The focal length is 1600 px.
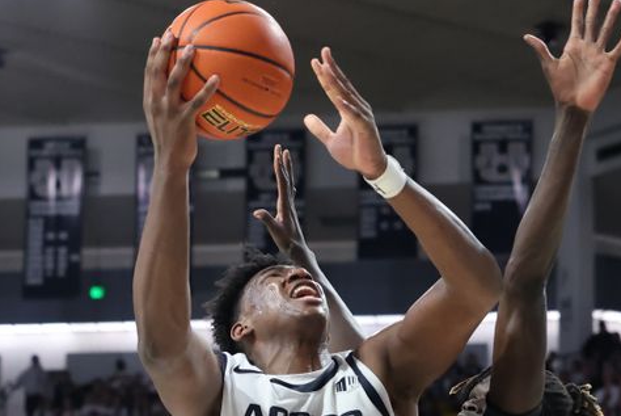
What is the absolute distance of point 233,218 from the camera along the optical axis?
22.2m

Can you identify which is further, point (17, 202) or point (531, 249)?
point (17, 202)

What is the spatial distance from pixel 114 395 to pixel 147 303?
702 inches

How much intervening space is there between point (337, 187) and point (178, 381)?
1731 centimetres

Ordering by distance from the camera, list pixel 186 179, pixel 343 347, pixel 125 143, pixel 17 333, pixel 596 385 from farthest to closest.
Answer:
pixel 17 333 → pixel 125 143 → pixel 596 385 → pixel 343 347 → pixel 186 179

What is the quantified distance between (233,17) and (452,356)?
0.98 m

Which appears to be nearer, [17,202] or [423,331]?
[423,331]

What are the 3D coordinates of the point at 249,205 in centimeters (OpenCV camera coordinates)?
(-76, -3, 2010)

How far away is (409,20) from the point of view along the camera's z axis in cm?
1778

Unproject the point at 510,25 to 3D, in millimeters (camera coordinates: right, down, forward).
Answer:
(2216, -2019, 17761)

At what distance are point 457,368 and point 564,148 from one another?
52.9 feet

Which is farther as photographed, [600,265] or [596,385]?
[600,265]

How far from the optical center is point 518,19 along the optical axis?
17.6 metres

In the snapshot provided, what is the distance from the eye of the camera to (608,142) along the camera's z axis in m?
20.2

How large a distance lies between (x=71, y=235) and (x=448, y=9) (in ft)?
19.4

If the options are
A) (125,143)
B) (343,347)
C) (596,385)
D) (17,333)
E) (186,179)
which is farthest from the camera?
(17,333)

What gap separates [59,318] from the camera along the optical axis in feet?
84.4

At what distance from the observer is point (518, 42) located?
18159mm

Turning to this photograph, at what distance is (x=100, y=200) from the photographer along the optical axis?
2157cm

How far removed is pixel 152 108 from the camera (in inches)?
140

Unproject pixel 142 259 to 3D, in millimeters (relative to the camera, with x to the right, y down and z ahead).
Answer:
(-372, 113, 3546)

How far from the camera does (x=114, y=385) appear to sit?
21930 millimetres

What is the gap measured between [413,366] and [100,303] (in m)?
21.6
